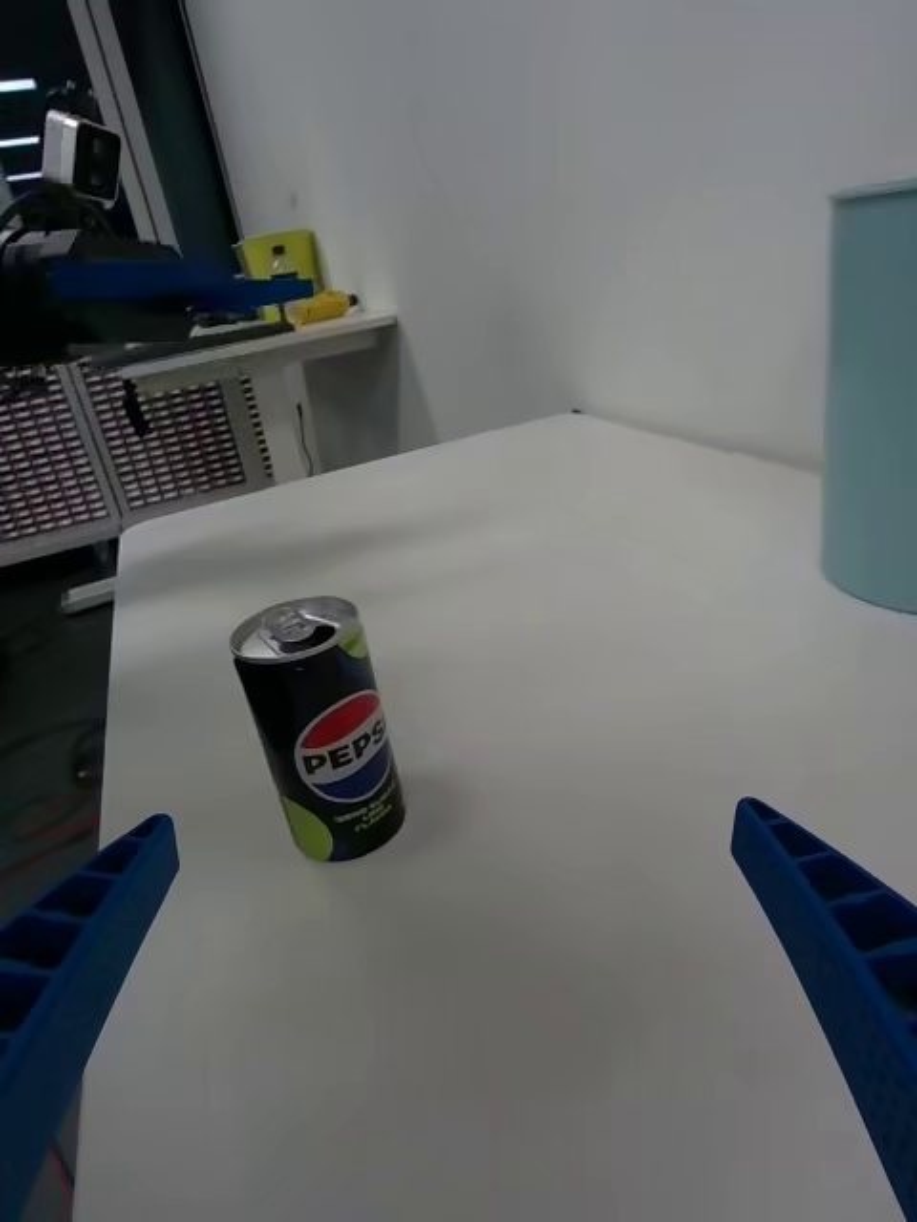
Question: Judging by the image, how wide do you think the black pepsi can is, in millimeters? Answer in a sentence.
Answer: The real width of the black pepsi can is roughly 48mm.

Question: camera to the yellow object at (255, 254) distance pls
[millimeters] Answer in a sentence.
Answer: As far as I can tell, the yellow object at (255, 254) is 2067mm from the camera.

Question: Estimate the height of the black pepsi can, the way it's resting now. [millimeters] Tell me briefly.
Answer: As it sits, the black pepsi can is 103mm tall.

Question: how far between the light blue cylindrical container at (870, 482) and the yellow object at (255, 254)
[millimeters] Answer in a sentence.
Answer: The estimated distance from the yellow object at (255, 254) to the light blue cylindrical container at (870, 482) is 2045mm.

